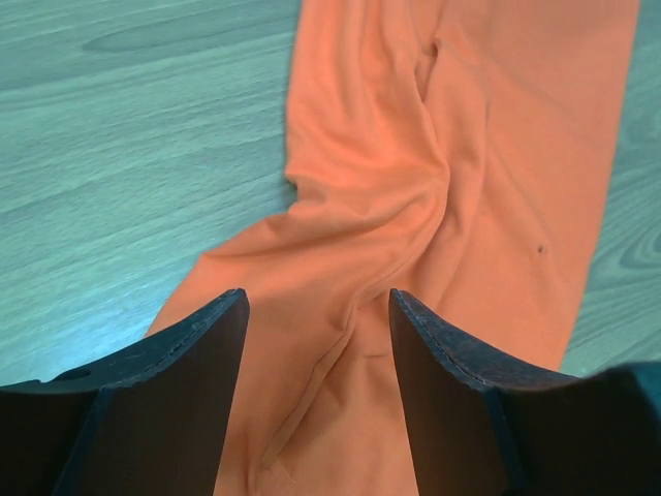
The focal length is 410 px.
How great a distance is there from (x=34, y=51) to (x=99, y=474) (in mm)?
214

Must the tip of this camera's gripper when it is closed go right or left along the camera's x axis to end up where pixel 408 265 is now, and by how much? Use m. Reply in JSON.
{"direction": "right", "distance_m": 0.043}

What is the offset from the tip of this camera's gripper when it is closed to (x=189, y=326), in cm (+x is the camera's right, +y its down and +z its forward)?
(-3.2, 0.3, -4.4)

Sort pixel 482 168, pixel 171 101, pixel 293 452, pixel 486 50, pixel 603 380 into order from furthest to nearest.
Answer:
pixel 486 50
pixel 482 168
pixel 171 101
pixel 293 452
pixel 603 380

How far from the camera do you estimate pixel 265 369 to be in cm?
18.4

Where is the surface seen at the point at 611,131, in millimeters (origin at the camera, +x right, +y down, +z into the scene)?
(178, -78, 255)

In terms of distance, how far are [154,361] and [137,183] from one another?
13.3 cm

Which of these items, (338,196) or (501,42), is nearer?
(338,196)

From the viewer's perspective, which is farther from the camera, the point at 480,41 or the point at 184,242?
the point at 480,41

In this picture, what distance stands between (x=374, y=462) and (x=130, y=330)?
0.415ft

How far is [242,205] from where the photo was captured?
0.20 m

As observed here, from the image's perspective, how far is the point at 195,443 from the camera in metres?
0.10

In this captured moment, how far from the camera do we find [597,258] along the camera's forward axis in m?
0.23

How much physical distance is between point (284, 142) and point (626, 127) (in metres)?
0.22

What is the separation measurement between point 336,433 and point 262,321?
62 millimetres

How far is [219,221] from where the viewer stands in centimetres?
19.5

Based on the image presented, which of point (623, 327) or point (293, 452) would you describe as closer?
point (293, 452)

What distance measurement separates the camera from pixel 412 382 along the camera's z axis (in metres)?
0.11

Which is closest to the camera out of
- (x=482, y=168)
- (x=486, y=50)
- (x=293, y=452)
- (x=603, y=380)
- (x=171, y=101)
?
(x=603, y=380)

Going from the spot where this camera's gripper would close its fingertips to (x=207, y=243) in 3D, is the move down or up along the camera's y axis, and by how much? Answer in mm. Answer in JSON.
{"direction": "up", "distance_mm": 21}

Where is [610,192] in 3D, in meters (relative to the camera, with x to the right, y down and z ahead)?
(0.171, -0.038, 0.247)

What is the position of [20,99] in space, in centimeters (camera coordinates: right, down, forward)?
(-14.6, -7.2, 18.7)

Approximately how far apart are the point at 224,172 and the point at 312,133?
49 mm

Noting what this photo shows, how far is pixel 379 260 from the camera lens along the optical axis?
7.78 inches

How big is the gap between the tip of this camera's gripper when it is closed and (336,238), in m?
0.05

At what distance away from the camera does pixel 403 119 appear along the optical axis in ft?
0.73

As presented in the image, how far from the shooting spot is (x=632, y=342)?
0.753 ft
